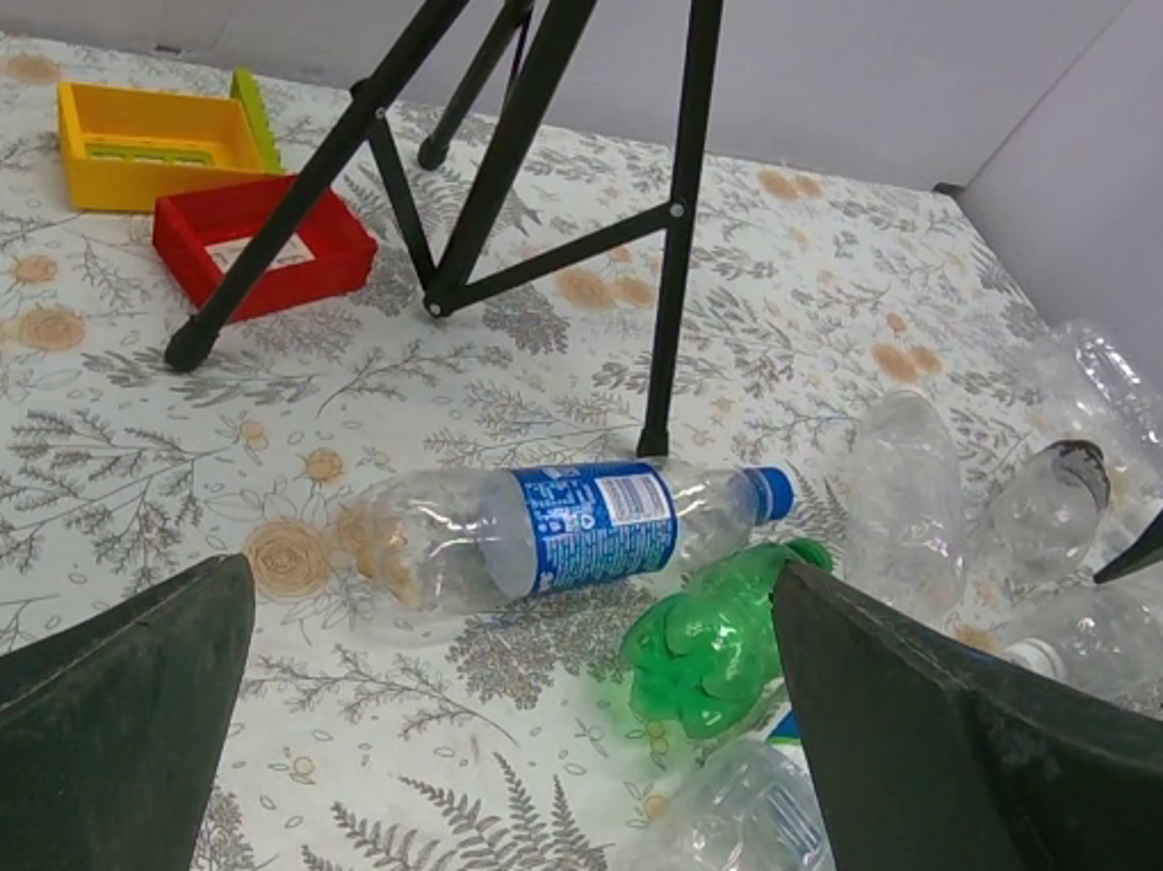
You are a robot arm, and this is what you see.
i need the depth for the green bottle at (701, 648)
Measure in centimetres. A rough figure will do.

37 centimetres

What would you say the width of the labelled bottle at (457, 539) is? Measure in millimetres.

55 millimetres

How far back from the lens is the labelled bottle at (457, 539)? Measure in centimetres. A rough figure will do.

40 centimetres

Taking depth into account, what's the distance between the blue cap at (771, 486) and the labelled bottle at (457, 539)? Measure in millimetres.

179 millimetres

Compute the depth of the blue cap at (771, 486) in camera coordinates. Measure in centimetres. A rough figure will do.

48 centimetres

